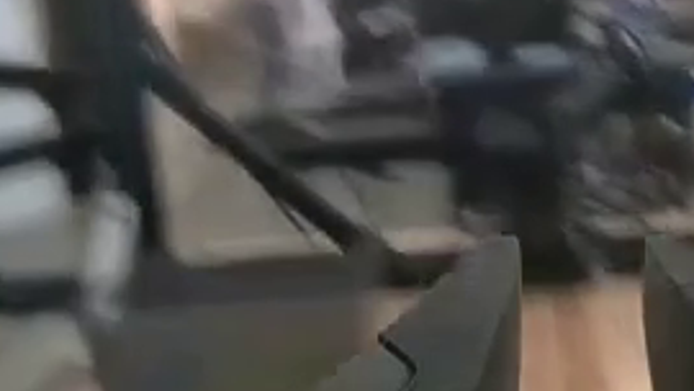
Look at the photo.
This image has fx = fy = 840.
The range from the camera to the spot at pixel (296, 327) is 583 mm.
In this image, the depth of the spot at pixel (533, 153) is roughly 728 mm.
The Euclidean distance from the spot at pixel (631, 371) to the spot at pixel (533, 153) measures 228 mm.
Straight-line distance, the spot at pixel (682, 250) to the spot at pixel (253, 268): 663 mm.
